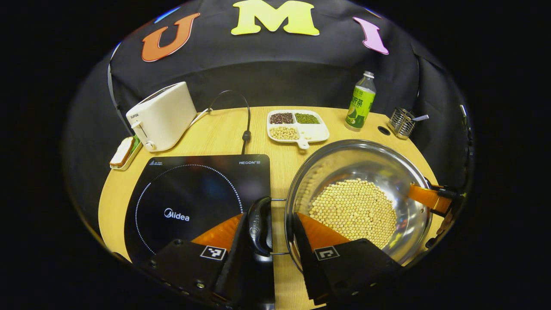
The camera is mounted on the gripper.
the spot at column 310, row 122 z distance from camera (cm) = 35
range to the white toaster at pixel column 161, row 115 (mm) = 232
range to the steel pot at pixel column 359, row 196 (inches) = 8
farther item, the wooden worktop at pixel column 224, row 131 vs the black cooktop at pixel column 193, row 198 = wooden worktop
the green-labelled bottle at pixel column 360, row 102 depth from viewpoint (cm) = 28
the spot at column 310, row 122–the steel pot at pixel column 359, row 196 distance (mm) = 248
